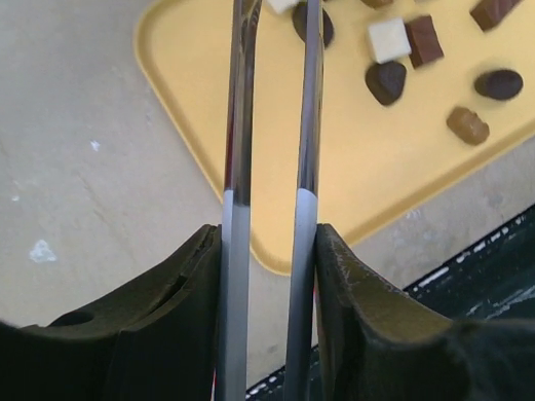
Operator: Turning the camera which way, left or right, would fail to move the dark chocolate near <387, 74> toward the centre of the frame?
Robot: Left
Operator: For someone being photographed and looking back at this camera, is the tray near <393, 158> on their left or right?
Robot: Left
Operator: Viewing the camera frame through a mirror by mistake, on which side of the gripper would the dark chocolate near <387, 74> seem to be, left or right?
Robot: Left
